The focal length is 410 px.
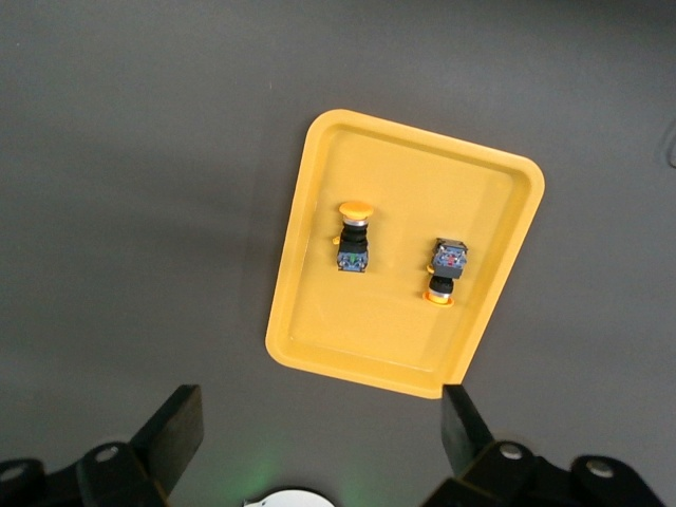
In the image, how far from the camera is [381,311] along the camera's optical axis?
539 mm

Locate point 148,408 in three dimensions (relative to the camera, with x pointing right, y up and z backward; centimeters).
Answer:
(-29.4, -23.4, -61.9)

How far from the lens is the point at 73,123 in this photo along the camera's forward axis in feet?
1.553

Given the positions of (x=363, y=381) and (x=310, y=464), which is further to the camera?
(x=310, y=464)

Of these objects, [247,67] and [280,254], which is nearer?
[247,67]

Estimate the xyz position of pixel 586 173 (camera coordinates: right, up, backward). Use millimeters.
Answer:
(281, 93, -463)

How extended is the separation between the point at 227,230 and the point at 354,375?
25.5cm

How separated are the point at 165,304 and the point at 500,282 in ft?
1.429

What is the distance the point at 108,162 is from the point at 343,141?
0.285 meters

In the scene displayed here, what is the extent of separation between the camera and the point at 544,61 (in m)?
0.424

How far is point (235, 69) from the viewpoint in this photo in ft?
1.454

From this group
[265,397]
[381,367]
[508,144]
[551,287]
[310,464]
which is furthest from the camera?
[310,464]

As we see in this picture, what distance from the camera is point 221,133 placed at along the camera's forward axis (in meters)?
0.469

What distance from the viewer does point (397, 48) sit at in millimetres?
427

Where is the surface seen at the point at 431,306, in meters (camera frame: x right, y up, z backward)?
(0.118, -0.068, -0.534)

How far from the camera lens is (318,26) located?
0.424 meters

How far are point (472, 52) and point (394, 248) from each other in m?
0.232

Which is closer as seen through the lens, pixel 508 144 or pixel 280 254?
pixel 508 144

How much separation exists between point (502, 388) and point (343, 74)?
1.524 feet

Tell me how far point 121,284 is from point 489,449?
1.806ft

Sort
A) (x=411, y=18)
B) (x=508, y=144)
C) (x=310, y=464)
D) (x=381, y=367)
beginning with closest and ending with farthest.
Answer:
(x=411, y=18)
(x=508, y=144)
(x=381, y=367)
(x=310, y=464)

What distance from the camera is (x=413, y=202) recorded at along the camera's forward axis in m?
0.484

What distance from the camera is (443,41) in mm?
423
